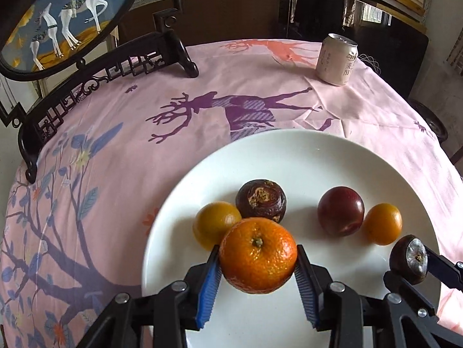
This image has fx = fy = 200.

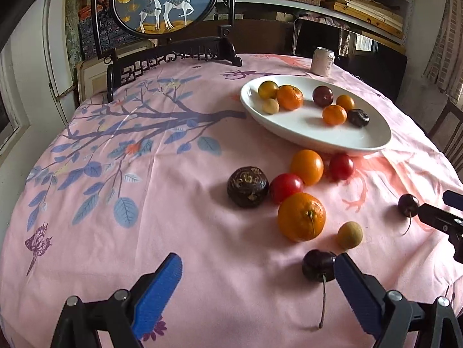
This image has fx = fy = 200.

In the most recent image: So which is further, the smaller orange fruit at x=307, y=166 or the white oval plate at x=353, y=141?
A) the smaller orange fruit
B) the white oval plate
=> B
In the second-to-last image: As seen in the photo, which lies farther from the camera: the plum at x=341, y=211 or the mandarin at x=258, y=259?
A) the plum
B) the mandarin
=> A
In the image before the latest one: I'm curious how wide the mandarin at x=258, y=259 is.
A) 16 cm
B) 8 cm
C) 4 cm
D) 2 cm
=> C
